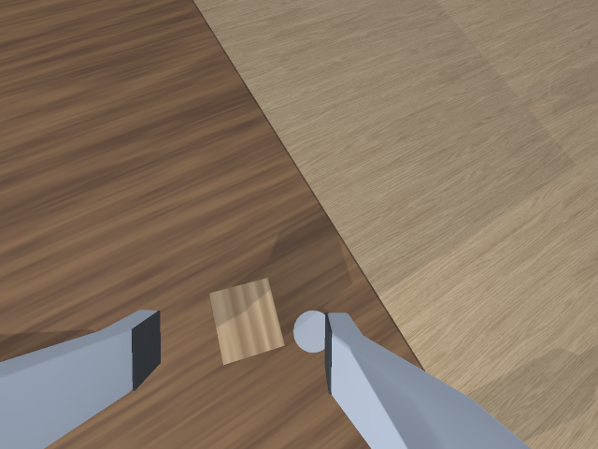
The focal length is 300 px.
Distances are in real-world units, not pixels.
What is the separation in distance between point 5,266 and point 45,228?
0.03 m

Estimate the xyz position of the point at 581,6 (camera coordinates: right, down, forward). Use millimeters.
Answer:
(1315, -1015, 1377)

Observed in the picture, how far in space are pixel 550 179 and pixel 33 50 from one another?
4.466 ft

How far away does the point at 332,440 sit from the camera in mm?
161

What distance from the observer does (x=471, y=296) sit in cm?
87.0

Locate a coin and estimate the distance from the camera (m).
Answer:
(310, 331), 0.174 m

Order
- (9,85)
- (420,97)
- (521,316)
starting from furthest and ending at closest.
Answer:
1. (420,97)
2. (521,316)
3. (9,85)

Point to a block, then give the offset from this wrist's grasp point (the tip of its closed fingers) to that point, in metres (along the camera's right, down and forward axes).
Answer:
(246, 321), offset (-0.002, -0.001, 0.017)

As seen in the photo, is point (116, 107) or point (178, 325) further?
point (116, 107)

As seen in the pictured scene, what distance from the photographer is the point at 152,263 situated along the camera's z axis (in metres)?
0.17

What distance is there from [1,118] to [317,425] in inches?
10.51

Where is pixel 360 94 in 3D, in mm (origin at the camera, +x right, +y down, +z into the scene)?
(214, -456, 1037)

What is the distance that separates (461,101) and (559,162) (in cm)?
41.4

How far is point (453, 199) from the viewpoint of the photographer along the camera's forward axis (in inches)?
37.83

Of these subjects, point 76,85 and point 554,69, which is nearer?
point 76,85

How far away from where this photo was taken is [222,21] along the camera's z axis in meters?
1.05

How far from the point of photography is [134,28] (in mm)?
223

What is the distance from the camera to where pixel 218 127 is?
208 mm

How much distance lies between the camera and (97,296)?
0.542 ft
